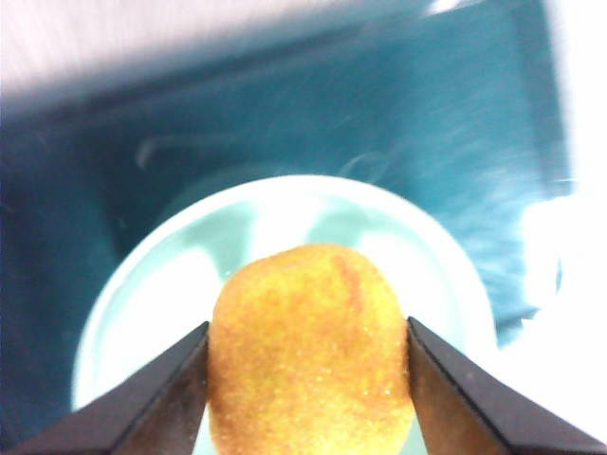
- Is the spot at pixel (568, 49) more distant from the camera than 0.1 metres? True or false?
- True
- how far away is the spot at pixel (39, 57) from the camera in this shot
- 0.159 metres
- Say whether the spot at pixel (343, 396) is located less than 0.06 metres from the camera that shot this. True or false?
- False
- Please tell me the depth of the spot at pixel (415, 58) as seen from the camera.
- 0.185 metres
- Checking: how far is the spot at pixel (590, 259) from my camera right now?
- 0.223 metres
